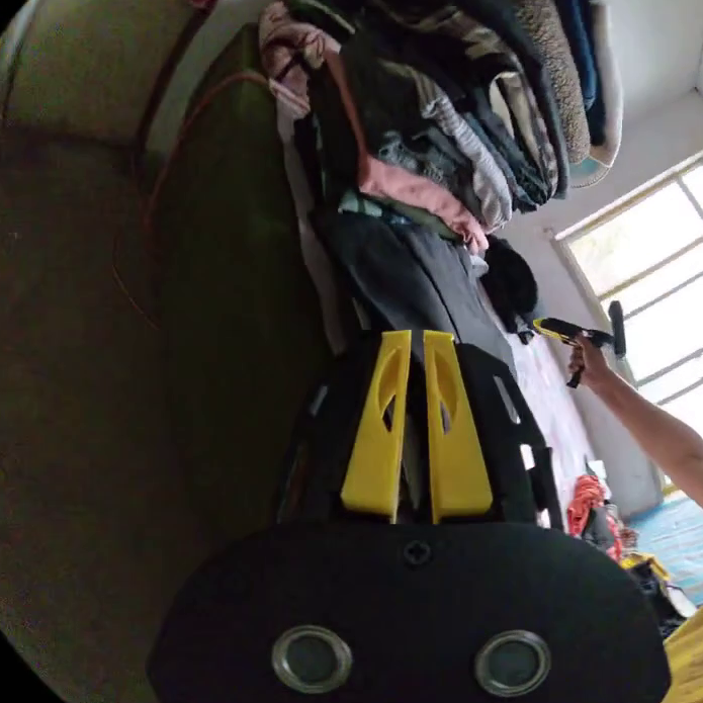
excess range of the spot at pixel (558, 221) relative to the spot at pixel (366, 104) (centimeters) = 194.3
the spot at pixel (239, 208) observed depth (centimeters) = 40.0
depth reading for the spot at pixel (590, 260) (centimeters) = 220.9
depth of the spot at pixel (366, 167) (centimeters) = 38.0
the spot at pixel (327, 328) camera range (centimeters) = 40.6
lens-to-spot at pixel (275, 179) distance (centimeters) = 47.0
